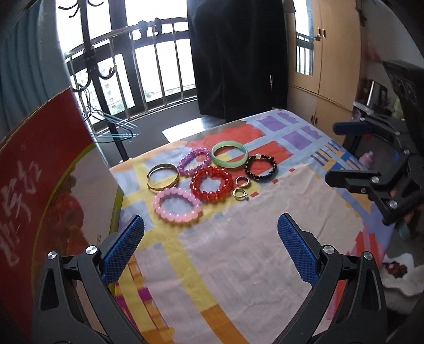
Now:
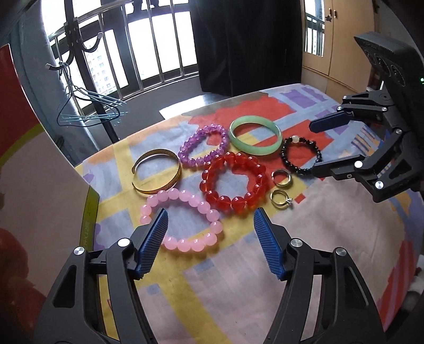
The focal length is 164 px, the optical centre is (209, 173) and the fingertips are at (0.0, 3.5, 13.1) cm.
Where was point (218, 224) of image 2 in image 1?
[199, 207]
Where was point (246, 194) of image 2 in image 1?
[217, 190]
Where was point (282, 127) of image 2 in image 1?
[251, 148]
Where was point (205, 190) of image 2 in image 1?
[192, 188]
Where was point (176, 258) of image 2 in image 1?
[173, 226]
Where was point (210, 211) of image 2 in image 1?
[194, 199]
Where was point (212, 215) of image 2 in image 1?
[195, 201]
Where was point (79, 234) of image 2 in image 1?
[111, 214]
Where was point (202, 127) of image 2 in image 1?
[194, 149]
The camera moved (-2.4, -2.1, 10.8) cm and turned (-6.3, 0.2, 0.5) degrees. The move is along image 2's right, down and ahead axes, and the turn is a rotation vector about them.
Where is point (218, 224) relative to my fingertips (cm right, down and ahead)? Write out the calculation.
Same point in image 1: (199, 207)
Lens distortion: small
Corrected for the turn = (199, 207) rotated by (6.3, -0.2, -0.5) degrees = (199, 189)
Shift in y = 189 - 224 = -35 px
Pixels from centre = 189 - 173 = 16 px
Depth = (focal length × move down - pixels from centre × move ahead) / shift = (164 × (-2.1) - 16 × 10.8) / (-35) = (-344.4 - 172.8) / (-35) = -517.2 / (-35) = 14.8 cm
Right of the camera ≈ 0.9 cm
Down from the camera ≈ 4.9 cm
Offset = (right, down, depth) - fingertips = (0.9, 4.9, 14.8) - (0.0, 3.5, 13.1) = (0.9, 1.4, 1.7) cm
Between the fingers? maybe
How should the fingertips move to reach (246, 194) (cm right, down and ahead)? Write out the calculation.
Same point in image 1: (217, 190)
Lens distortion: small
Corrected for the turn = (217, 190) rotated by (6.3, -0.2, -0.5) degrees = (216, 172)
Shift in x = 216 - 246 = -30 px
Pixels from centre = 216 - 209 = 7 px
Depth = (focal length × move right - pixels from centre × move ahead) / shift = (164 × (-2.4) - 7 × 10.8) / (-30) = (-393.6 - 75.6) / (-30) = -469.2 / (-30) = 15.6 cm
Right of the camera = (x - centre x) × depth / focal length = (246 - 209) × 15.6 / 164 = 3.5 cm
Down from the camera = (y - centre y) × depth / focal length = (194 - 173) × 15.6 / 164 = 2.0 cm
Offset = (right, down, depth) - fingertips = (3.5, 2.0, 15.6) - (0.0, 3.5, 13.1) = (3.5, -1.5, 2.5) cm
Between the fingers? no
